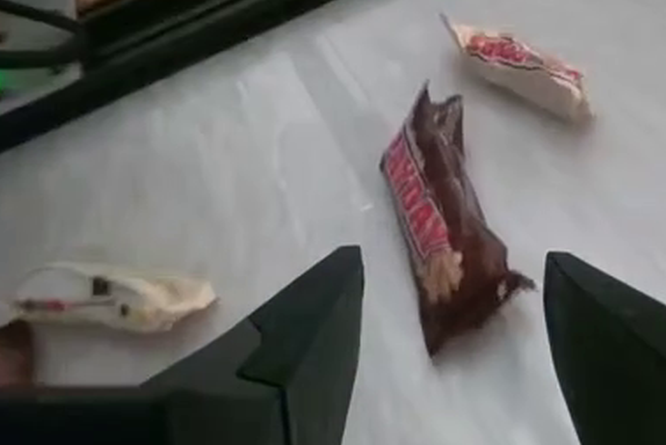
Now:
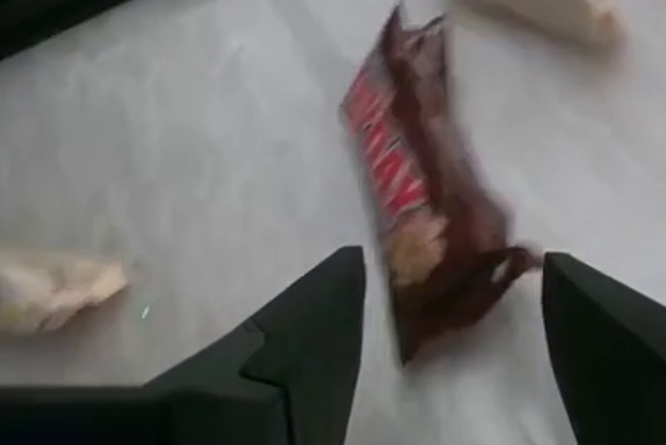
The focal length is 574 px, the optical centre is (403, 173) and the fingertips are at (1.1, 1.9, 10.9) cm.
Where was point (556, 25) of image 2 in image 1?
[544, 105]
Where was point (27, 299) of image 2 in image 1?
[153, 306]
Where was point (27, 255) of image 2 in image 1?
[144, 273]
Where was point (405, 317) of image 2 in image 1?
[434, 324]
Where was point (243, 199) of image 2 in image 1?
[306, 235]
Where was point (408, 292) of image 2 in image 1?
[435, 305]
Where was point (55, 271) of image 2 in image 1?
[169, 286]
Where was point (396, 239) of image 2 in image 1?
[428, 267]
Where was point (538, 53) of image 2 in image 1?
[531, 126]
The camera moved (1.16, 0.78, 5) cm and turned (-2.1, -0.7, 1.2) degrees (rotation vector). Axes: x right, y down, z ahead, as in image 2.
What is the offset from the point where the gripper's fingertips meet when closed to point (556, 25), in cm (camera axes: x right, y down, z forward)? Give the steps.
Same point in image 1: (544, 105)
Lens distortion: small
Without the rotation = (544, 105) rotated by (2.1, 0.7, -1.2) degrees = (551, 80)
Parallax in y = 80 - 25 = 55 px
Pixels from centre = 80 - 173 = -93 px
Depth = (focal length * move down - pixels from centre * move ahead) / parallax = (574 * 0.78 - (-93) * 5) / 55 = (447.72 - (-465)) / 55 = 912.72 / 55 = 16.6 cm
Right of the camera = (x - centre x) * depth / focal length = (556 - 403) * 16.6 / 574 = 4.4 cm
Down from the camera = (y - centre y) * depth / focal length = (25 - 173) * 16.6 / 574 = -4.3 cm
Offset = (right, down, depth) - fingertips = (4.4, -4.3, 16.6) - (1.1, 1.9, 10.9) = (3.3, -6.2, 5.7) cm
Between the fingers? no
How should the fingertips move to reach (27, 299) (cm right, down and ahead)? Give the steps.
Same point in image 1: (153, 306)
Lens distortion: small
Without the rotation = (153, 306) rotated by (2.1, 0.7, -1.2) degrees = (166, 288)
Parallax in x = 166 - 27 = 139 px
Pixels from centre = 166 - 403 = -237 px
Depth = (focal length * move right - pixels from centre * move ahead) / parallax = (574 * 1.16 - (-237) * 5) / 139 = (665.84 - (-1185)) / 139 = 1850.84 / 139 = 13.3 cm
Right of the camera = (x - centre x) * depth / focal length = (27 - 403) * 13.3 / 574 = -8.7 cm
Down from the camera = (y - centre y) * depth / focal length = (299 - 173) * 13.3 / 574 = 2.9 cm
Offset = (right, down, depth) - fingertips = (-8.7, 2.9, 13.3) - (1.1, 1.9, 10.9) = (-9.8, 1.0, 2.4) cm
Between the fingers? no
